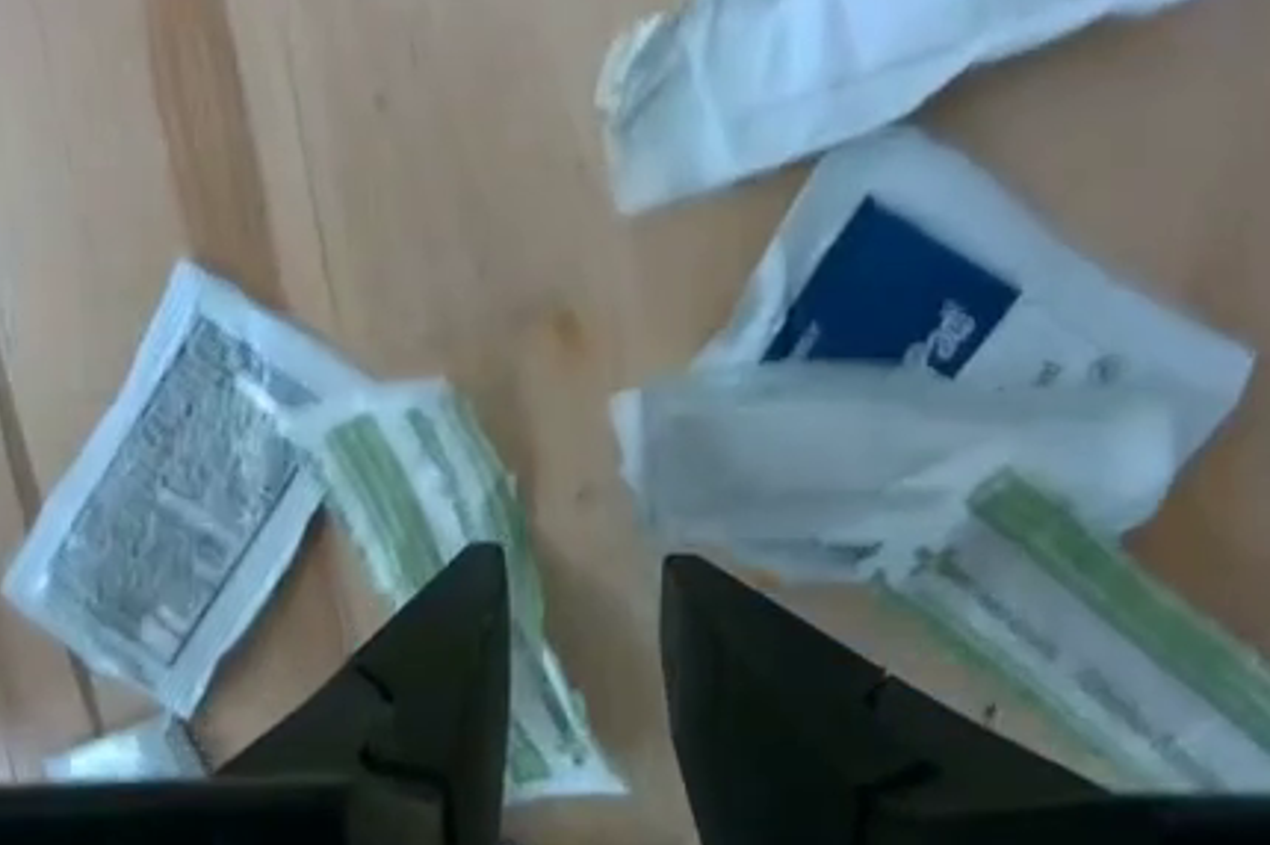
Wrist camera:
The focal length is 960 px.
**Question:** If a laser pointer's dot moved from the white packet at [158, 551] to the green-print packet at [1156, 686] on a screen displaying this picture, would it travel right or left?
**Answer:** right

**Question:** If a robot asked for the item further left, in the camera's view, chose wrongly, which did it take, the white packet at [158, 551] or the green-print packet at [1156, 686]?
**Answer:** the green-print packet

